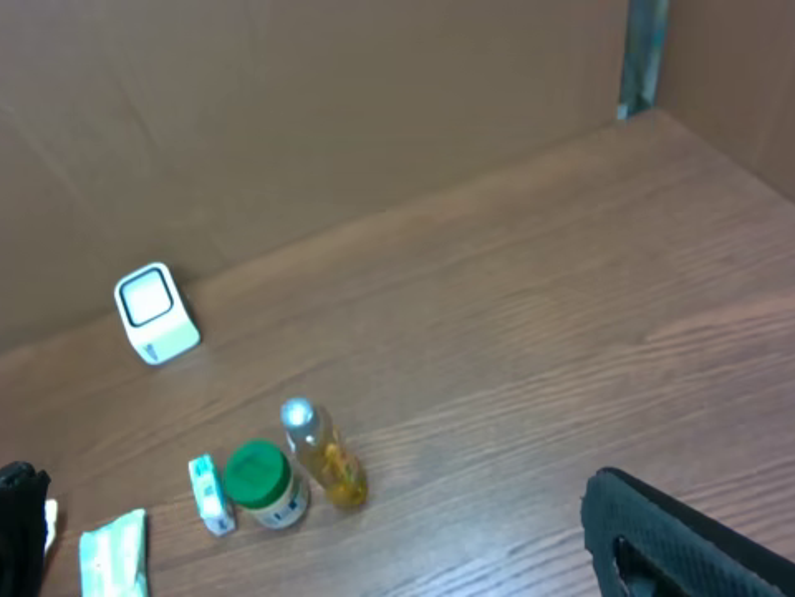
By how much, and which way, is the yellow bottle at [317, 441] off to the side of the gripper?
0.5 inches to the left.
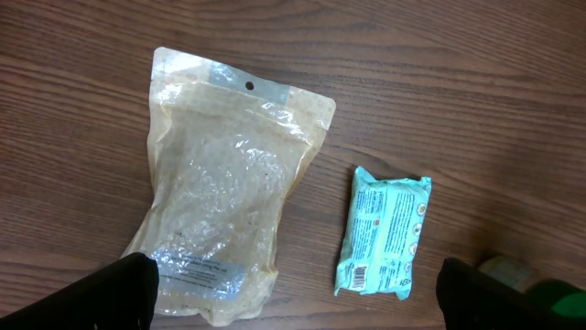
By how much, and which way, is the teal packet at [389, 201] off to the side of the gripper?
3.5 inches to the right.
